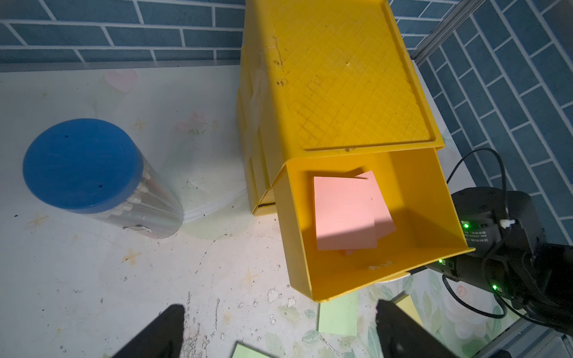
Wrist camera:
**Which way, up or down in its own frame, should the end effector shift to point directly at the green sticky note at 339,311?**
Move the gripper down.

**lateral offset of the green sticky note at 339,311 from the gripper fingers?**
About 4.2 inches to the right, I think.

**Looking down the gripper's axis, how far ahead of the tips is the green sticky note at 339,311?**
Roughly 6.8 inches.

